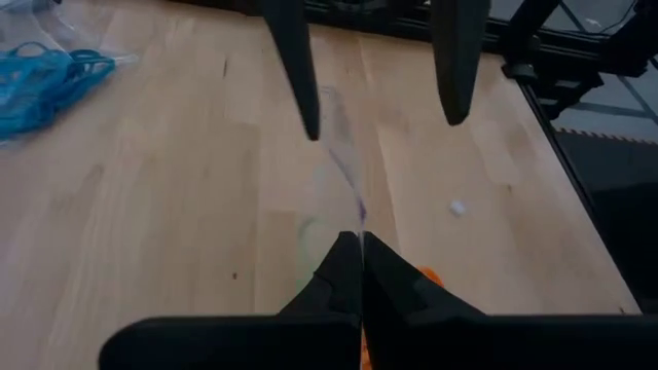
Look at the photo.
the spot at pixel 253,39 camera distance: 417 millimeters
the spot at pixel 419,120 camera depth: 405 millimeters
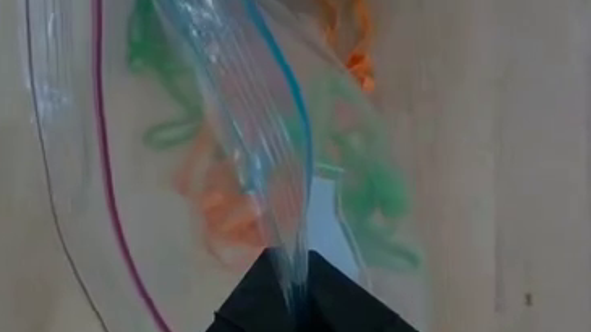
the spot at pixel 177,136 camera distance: 325 millimeters
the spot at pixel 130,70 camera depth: 339 millimeters
